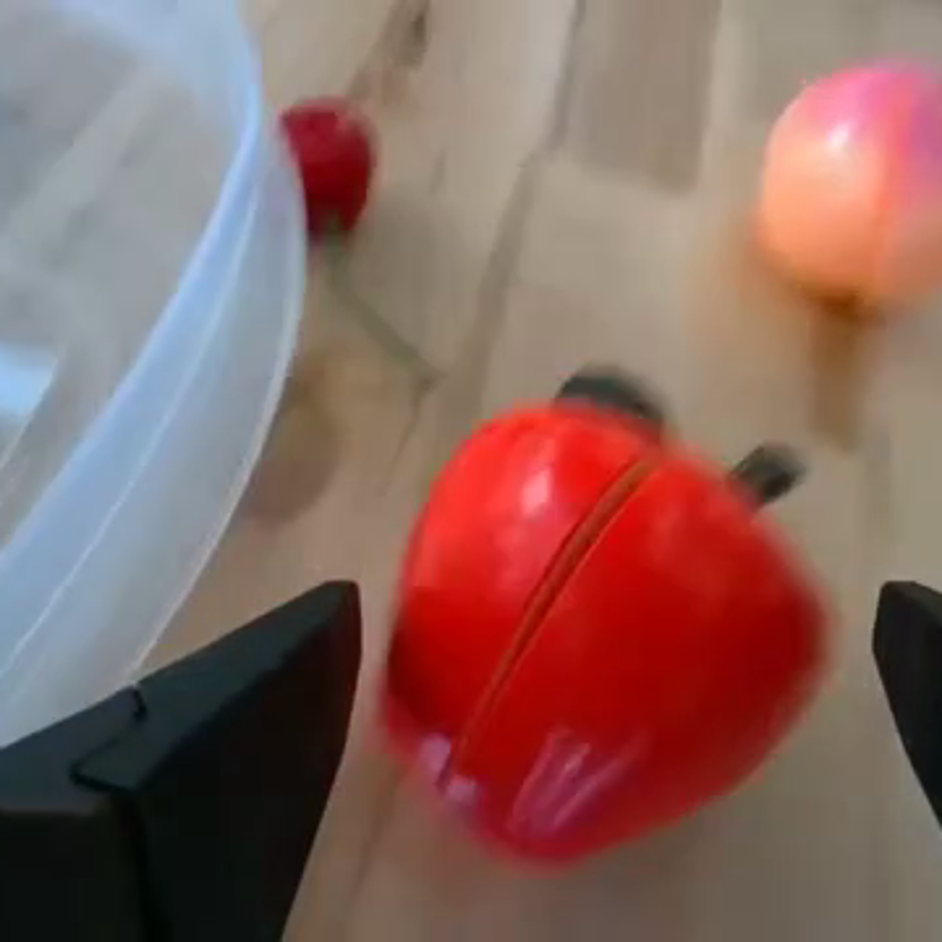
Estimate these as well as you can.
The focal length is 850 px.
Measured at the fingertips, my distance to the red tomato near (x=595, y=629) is 2.7 cm.
